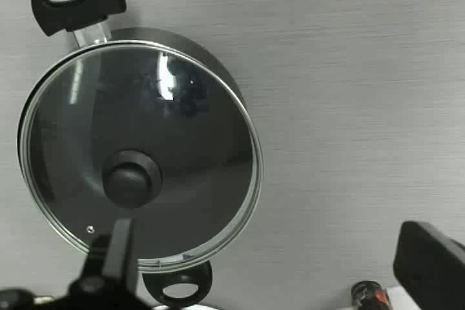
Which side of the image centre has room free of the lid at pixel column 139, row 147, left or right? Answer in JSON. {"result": "right"}
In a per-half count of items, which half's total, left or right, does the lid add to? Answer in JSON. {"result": "left"}
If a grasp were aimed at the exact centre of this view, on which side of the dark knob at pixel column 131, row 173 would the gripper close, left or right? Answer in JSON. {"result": "right"}
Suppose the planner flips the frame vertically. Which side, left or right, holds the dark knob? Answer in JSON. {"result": "left"}
